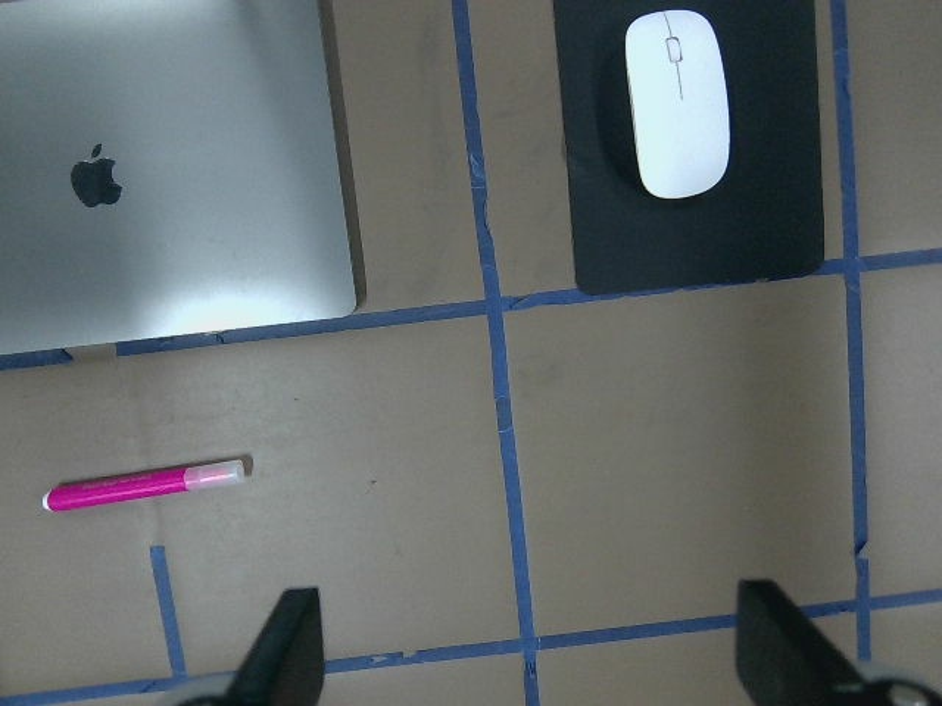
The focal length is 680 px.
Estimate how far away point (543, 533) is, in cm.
47.0
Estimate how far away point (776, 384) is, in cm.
45.9
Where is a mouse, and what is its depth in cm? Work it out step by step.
Position in the image: (671, 47)
Edges: (632, 108), (725, 98)
Size in pixels = √((725 − 632)² + (108 − 98)²) = 94 px
Actual size ≈ 5.7 cm
Distance = focal length × actual size ÷ size in pixels = 680 × 5.7 ÷ 94 = 41.2 cm
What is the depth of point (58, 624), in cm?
47.4
